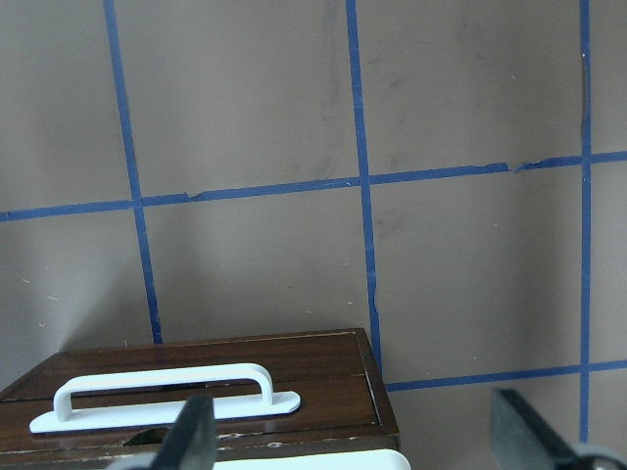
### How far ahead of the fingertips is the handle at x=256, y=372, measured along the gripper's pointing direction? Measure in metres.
To be level with the handle at x=256, y=372, the gripper must still advance 0.177 metres.

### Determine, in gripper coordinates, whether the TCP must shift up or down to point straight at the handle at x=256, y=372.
For pointing at the handle at x=256, y=372, the required vertical shift in gripper coordinates is down.

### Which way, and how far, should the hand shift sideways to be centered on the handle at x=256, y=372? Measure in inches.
Seen from the wrist camera, the handle at x=256, y=372 is offset from the fingertips by 2.3 inches to the left.

